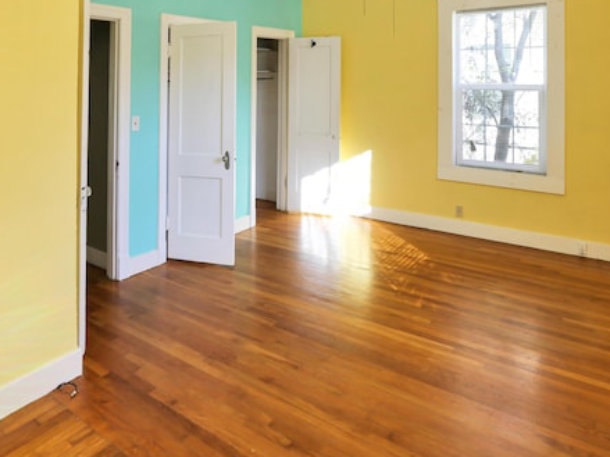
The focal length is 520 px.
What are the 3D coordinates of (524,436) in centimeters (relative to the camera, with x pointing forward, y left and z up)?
(233, -93, -89)

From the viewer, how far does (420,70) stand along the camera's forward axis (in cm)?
589

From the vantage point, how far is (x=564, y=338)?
3350mm

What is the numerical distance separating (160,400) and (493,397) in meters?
1.62

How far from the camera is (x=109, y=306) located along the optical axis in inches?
139

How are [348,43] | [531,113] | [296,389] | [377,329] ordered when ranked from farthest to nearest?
[348,43]
[531,113]
[377,329]
[296,389]

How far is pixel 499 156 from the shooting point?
5.63m

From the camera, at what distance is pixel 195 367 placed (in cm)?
275

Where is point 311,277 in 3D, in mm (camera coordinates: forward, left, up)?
(4332, -49, -404)

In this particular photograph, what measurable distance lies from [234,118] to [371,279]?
177 centimetres

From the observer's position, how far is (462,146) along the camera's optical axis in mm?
5836

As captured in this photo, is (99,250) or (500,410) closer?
(500,410)

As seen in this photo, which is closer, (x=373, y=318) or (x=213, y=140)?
(x=373, y=318)

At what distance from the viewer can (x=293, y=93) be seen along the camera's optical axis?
6592mm

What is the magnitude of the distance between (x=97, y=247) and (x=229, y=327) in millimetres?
1800

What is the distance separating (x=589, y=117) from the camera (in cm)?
499

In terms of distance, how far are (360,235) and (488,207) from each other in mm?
1343

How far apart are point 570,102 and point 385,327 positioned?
3106mm

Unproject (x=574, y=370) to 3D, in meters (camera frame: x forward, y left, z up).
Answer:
(2.95, -1.44, -0.76)

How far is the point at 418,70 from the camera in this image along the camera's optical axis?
19.4ft

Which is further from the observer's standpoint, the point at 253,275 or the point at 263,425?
the point at 253,275

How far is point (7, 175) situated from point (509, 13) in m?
4.97

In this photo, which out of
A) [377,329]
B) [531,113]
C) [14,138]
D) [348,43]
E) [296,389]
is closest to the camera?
[14,138]
